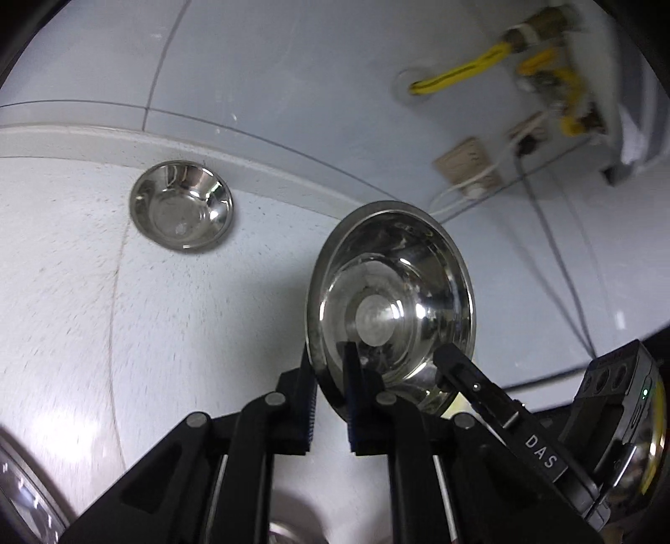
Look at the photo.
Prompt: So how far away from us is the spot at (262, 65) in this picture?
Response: About 18.5 centimetres.

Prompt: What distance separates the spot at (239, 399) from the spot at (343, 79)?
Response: Looks like 35.9 centimetres.

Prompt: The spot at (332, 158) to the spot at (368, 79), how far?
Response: The distance is about 13.2 centimetres.

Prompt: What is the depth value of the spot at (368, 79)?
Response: I'd estimate 21.5 centimetres.

